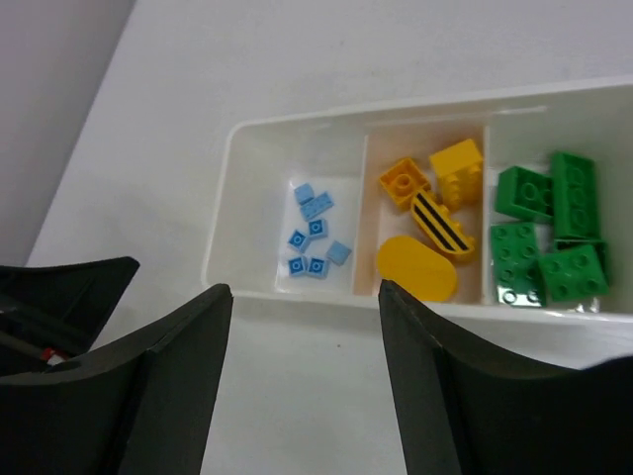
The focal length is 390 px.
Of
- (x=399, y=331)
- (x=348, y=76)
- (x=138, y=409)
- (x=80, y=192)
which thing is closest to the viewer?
(x=138, y=409)

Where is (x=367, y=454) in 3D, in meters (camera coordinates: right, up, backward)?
(0.038, -0.167, -0.303)

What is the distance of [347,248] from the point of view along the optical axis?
1.125ft

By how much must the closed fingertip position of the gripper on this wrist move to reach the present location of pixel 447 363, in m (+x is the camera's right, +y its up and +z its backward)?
(0.030, -0.004, 0.074)

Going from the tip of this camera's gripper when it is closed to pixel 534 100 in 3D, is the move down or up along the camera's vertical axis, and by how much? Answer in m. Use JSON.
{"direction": "up", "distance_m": 0.106}

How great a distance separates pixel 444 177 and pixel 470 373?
224 millimetres

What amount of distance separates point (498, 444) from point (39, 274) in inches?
11.39

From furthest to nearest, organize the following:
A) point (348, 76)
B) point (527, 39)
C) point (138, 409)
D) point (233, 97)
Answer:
point (233, 97) → point (348, 76) → point (527, 39) → point (138, 409)

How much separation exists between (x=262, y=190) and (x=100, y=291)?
0.510 feet

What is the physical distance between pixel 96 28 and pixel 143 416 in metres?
0.744

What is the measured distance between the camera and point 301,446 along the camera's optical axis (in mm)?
323

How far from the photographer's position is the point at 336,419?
318 millimetres

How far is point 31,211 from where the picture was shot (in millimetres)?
591

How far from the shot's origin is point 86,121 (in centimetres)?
56.0

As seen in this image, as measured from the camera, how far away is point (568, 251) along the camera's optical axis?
0.245 metres

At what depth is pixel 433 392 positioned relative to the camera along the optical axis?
3.23 inches

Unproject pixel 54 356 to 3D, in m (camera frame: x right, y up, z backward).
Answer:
(-0.174, -0.077, -0.255)

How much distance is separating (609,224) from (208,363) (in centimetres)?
27.4

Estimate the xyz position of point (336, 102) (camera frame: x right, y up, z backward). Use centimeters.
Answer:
(1.9, 14.2, -40.2)

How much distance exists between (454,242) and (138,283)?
34.1 centimetres

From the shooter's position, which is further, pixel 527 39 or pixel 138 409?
pixel 527 39

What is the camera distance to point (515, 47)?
346 millimetres

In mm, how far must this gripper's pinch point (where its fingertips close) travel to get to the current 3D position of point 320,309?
204

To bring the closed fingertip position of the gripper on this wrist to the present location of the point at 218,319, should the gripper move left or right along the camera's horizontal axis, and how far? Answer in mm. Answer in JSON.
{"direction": "left", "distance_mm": 28}

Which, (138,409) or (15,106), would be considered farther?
(15,106)

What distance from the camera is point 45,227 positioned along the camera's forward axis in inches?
20.83

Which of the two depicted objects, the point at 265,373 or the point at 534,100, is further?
the point at 265,373
